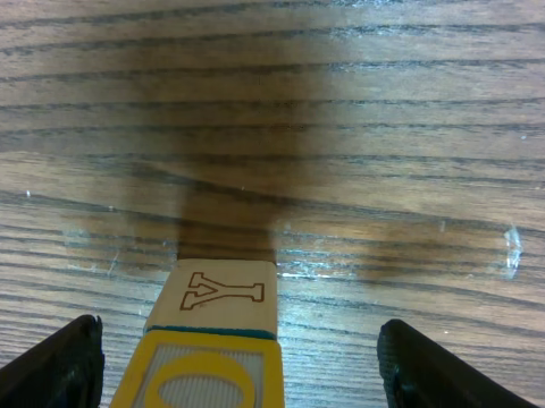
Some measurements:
Quick one: lateral offset from the jaws to the tower at <214, 340>? Tell me briefly. Just about 0.008 meters left.
Camera-to-tower at <214, 340> range? Tell me briefly. Close to 0.078 meters.
